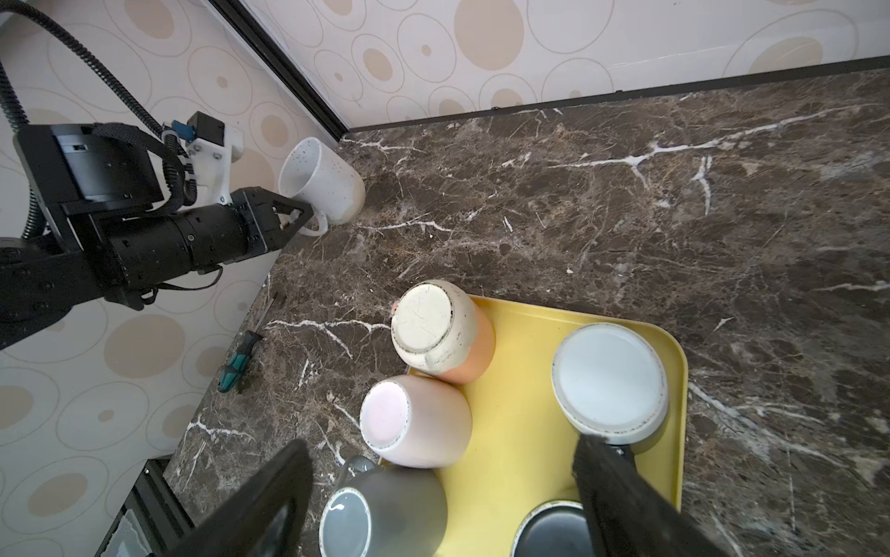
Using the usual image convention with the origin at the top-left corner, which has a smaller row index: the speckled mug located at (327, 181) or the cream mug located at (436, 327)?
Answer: The speckled mug
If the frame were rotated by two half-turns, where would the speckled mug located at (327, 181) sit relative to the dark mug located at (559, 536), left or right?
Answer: Left
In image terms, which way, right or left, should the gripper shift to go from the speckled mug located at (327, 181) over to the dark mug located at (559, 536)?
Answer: Right
